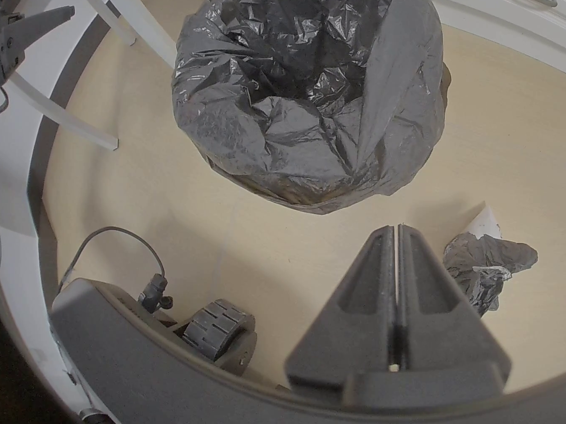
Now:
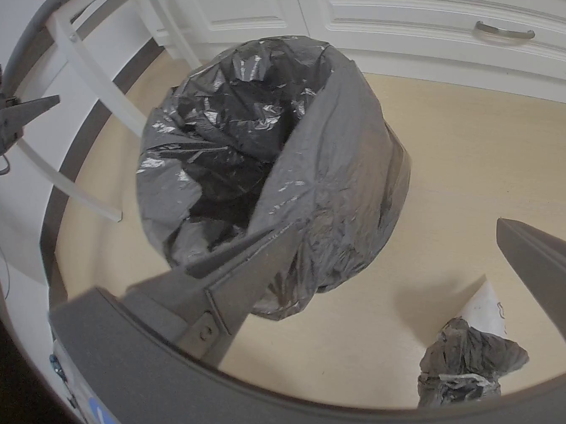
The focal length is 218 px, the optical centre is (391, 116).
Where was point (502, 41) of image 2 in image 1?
[527, 3]
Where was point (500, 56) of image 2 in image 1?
[521, 16]
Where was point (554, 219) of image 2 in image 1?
[543, 166]
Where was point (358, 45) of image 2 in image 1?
out of view
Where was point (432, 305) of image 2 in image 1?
[440, 222]
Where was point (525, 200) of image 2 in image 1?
[522, 144]
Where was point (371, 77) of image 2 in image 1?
hidden
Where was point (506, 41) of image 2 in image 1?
[531, 4]
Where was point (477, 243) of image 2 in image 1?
[481, 174]
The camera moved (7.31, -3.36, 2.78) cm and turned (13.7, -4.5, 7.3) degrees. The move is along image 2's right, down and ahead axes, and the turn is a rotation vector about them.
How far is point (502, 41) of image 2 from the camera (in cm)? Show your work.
In image 1: (527, 3)
Lens distortion: too large to triangulate
Depth ≈ 37.1 cm
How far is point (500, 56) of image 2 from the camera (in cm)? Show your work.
In image 1: (521, 16)
Lens distortion: too large to triangulate
Depth ≈ 39.6 cm
